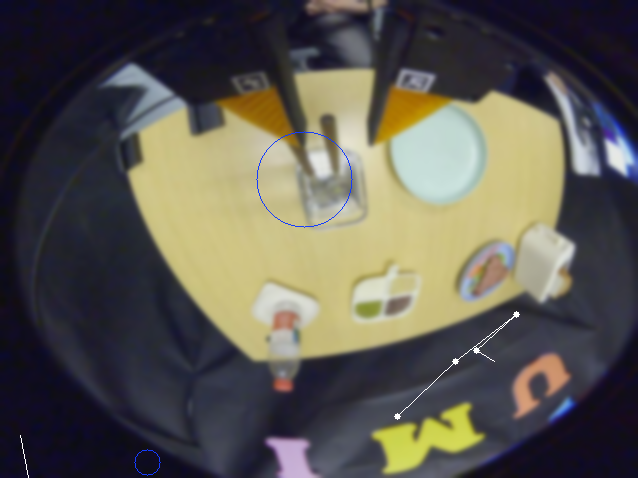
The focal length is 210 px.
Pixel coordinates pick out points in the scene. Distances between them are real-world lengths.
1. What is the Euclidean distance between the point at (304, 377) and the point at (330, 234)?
651 mm
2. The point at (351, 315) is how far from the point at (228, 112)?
536 mm
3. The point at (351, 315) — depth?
486 mm
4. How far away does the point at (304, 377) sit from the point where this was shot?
624 mm
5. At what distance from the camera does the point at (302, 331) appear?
512 mm
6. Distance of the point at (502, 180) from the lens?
319 mm
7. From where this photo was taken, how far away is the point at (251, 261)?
390 mm
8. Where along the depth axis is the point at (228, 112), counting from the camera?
244 mm
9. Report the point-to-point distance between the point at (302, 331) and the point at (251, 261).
271 mm
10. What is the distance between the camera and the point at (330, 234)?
368 mm
